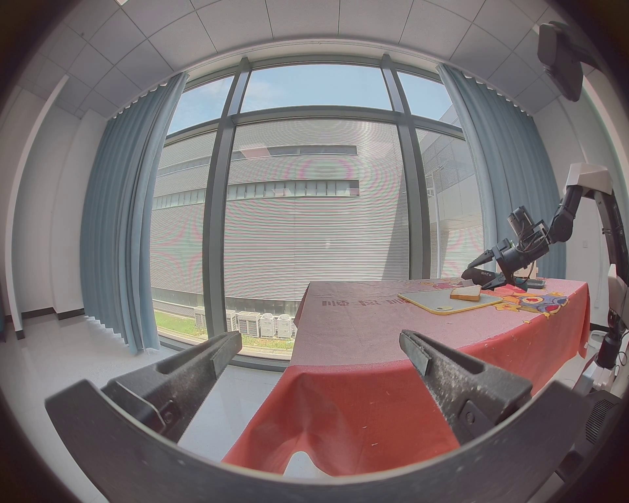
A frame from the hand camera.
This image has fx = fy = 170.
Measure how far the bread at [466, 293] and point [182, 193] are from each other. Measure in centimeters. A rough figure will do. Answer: ~186 cm
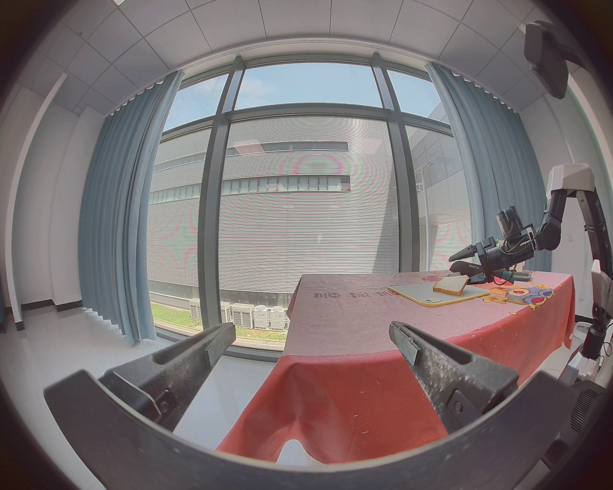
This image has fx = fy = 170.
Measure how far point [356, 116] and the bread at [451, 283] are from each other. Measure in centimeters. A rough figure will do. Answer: ~143 cm
